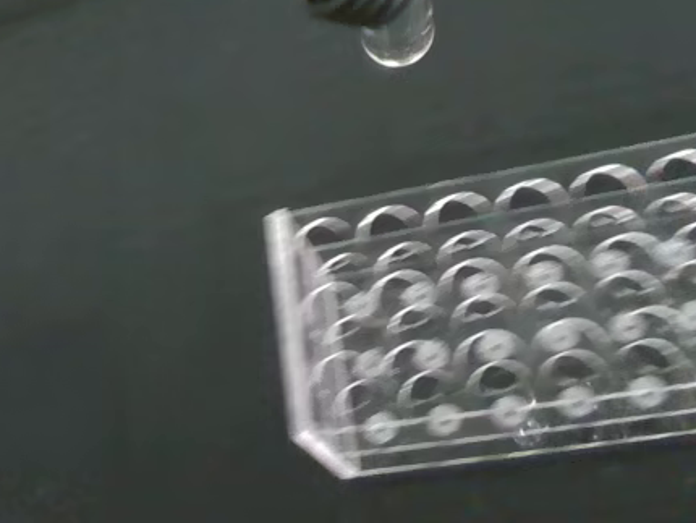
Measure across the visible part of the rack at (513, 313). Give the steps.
Real span ~ 10.9 cm
Edges: (492, 176), (528, 455)
Apparent span = sqrt((528 - 492)**2 + (455 - 176)**2) = 281 px
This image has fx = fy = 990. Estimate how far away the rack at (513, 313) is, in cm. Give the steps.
Depth = focal length * real span / apparent span = 990 * 10.9 / 281 = 38.4 cm
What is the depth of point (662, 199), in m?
0.381
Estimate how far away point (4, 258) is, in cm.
46.9
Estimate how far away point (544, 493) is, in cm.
35.0
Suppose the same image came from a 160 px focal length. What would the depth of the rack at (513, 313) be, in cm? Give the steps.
Depth = focal length * real span / apparent span = 160 * 10.9 / 281 = 6.2 cm
